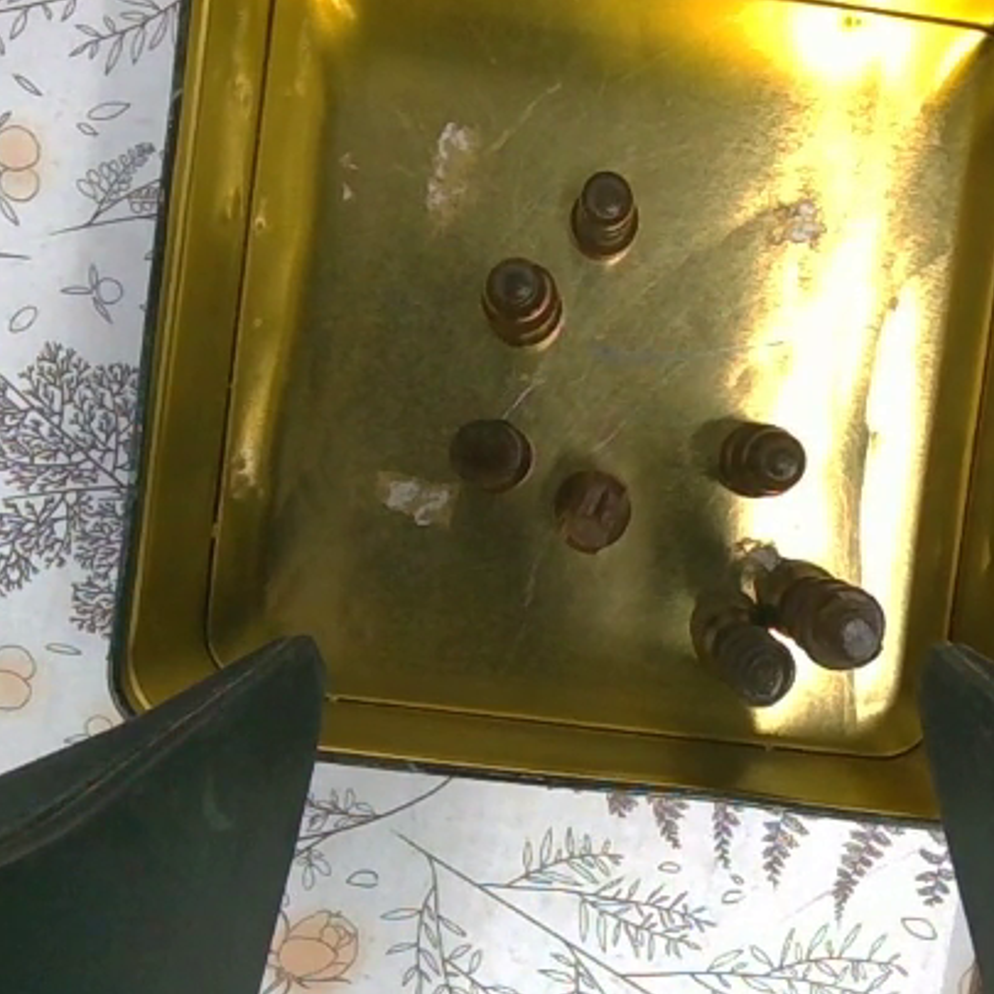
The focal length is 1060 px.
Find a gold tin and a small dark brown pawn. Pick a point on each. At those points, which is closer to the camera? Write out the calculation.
Gold tin: pixel (833, 92), depth ≈ 23.5 cm
Small dark brown pawn: pixel (523, 303), depth ≈ 20.3 cm
Comparison: 20.3 < 23.5
Closer to the camera: small dark brown pawn
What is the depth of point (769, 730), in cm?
24.3
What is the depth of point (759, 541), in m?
0.240
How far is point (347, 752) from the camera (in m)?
0.200
